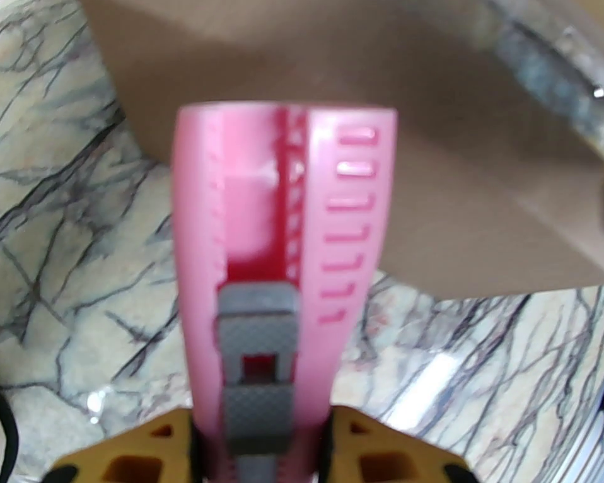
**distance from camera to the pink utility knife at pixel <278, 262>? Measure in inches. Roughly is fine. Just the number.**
3

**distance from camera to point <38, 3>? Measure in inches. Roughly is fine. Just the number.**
10

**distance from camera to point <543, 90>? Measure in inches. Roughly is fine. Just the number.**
5

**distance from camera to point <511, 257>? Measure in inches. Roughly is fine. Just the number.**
6

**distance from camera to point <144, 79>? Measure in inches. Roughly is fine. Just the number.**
6

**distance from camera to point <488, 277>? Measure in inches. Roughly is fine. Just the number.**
7

